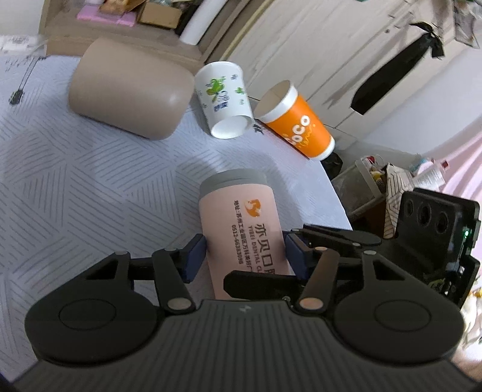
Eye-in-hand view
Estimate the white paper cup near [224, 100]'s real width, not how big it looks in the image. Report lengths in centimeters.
5.7 centimeters
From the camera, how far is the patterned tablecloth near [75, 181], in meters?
0.144 meters
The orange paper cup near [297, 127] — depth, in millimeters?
331 millimeters
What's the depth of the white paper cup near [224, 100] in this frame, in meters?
0.240 meters
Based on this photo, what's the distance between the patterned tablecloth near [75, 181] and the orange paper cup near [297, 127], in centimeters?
30.0 centimeters
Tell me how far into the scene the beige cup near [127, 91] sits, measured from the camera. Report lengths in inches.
6.0 inches
